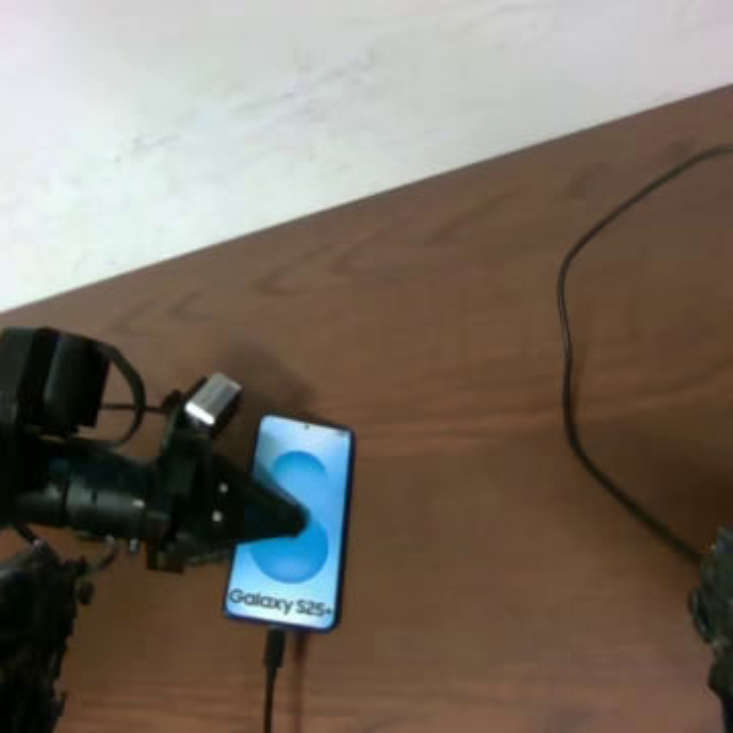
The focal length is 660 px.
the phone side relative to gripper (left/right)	Left.
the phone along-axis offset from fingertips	28 cm.
